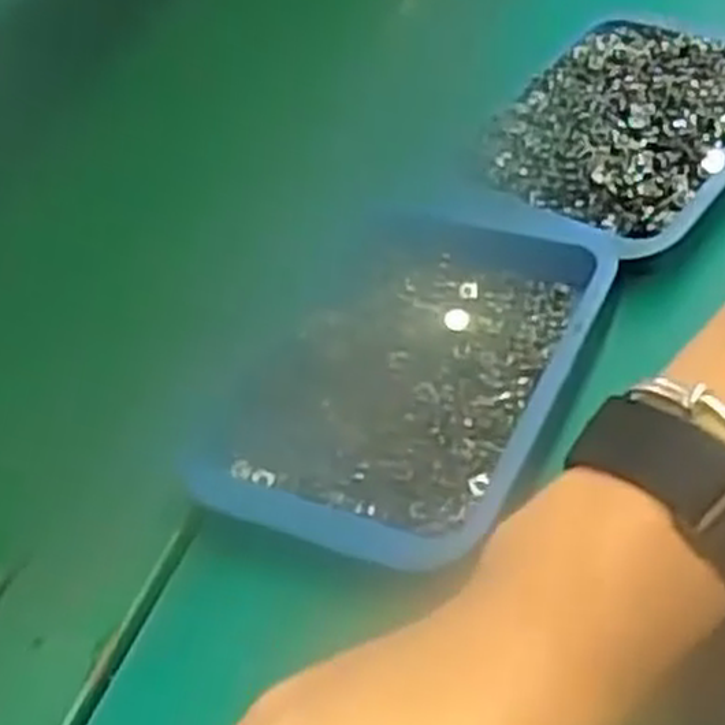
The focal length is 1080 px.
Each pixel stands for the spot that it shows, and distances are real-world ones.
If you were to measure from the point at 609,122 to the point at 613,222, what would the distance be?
5.1 cm

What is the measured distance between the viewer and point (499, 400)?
0.379m

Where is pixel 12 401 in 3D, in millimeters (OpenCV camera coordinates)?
(-295, 31, 966)

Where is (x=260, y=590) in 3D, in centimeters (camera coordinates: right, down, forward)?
(-3.5, 8.0, 39.4)

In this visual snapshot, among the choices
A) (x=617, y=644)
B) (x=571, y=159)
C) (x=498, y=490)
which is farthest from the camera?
(x=571, y=159)

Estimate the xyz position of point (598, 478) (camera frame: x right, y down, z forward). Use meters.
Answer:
(0.060, 0.029, 0.269)

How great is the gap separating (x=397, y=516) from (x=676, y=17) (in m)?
0.478

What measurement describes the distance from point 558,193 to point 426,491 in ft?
0.470

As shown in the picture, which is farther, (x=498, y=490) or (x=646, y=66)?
(x=646, y=66)

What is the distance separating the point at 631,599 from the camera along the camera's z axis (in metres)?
0.247

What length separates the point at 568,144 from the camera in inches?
17.17

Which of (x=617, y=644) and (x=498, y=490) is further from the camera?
(x=498, y=490)

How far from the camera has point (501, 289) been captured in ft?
1.376

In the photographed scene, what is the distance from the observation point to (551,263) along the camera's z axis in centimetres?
41.5

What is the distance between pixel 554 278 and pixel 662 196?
0.055 m

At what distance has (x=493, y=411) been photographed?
0.376 m

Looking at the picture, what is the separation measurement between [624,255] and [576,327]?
0.135 feet

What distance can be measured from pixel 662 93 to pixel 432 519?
0.706ft

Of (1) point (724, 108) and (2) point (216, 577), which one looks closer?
(2) point (216, 577)

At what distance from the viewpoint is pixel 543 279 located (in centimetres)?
41.9

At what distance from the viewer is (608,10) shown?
2.277 feet

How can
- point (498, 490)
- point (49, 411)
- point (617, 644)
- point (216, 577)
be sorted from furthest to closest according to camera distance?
point (49, 411)
point (216, 577)
point (498, 490)
point (617, 644)

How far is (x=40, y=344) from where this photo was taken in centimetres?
96.4
